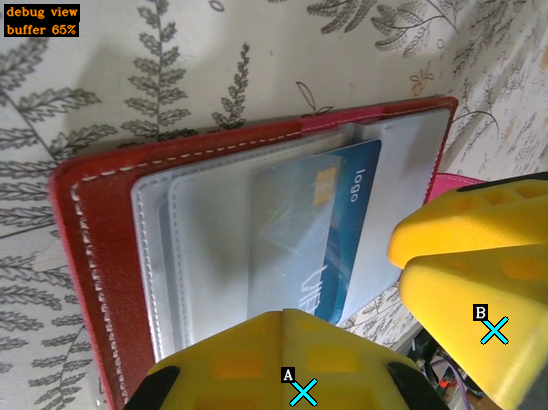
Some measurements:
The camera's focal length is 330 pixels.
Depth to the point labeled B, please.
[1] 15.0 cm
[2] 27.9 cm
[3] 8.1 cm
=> 3
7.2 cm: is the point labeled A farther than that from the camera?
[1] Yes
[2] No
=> 2
